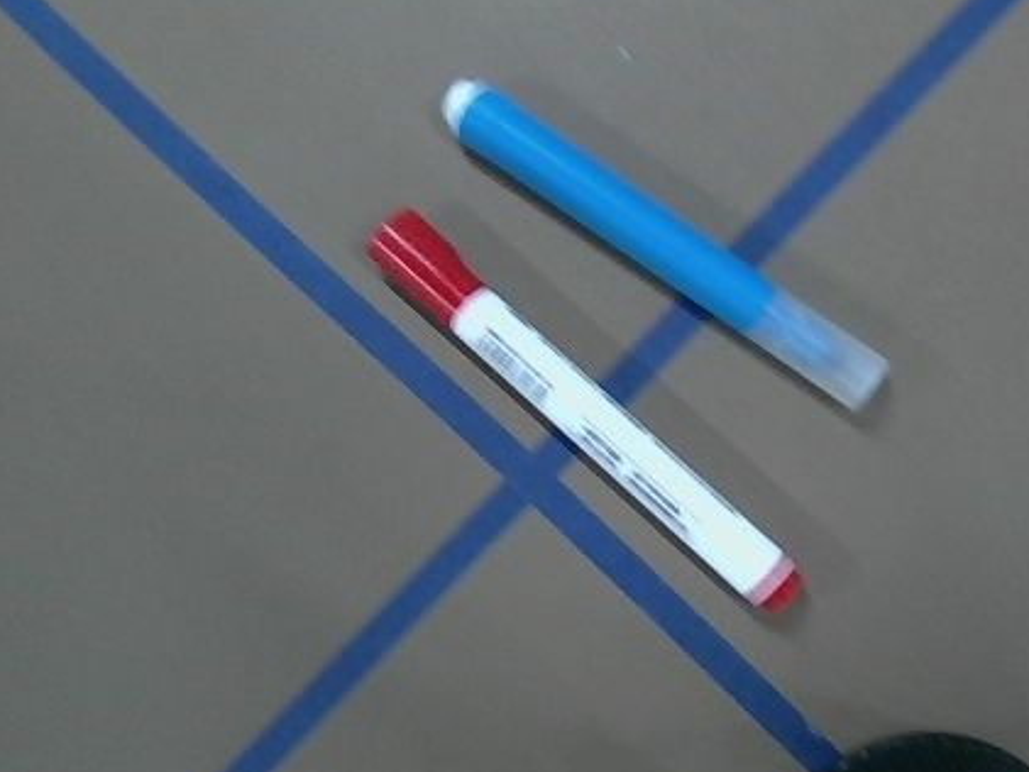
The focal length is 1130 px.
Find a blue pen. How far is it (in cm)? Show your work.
Location: (485, 118)
Edge pixels: (445, 94), (877, 390)
Apparent size = sqrt((877 - 445)^2 + (390 - 94)^2) = 524 px
Real size ≈ 12.9 cm
Distance = focal length * real size / apparent size = 1130 * 12.9 / 524 = 27.8 cm
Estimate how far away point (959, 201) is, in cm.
28.1
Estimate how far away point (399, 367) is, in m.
0.289
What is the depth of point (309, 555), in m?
0.294
